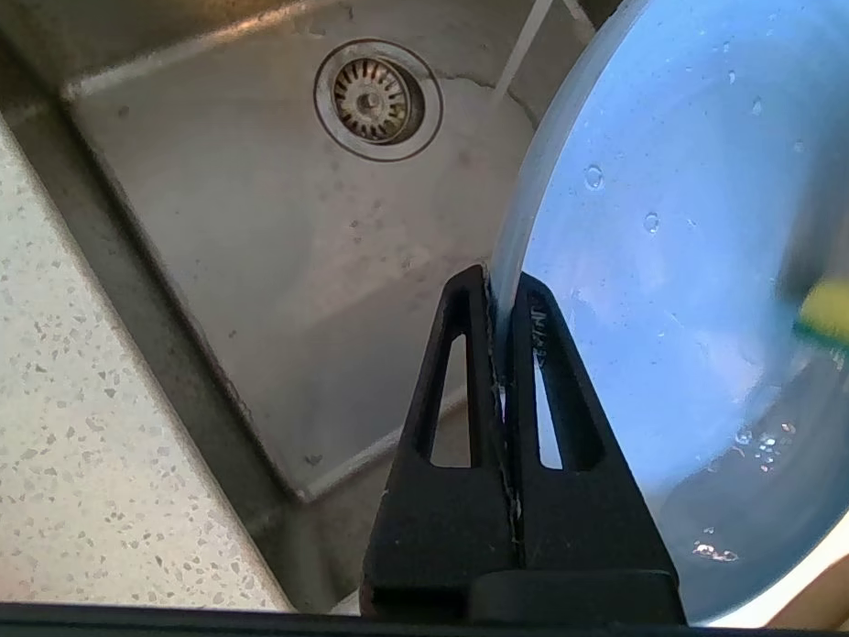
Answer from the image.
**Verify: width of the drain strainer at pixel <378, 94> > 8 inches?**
Nope.

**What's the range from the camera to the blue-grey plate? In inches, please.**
7.3 inches.

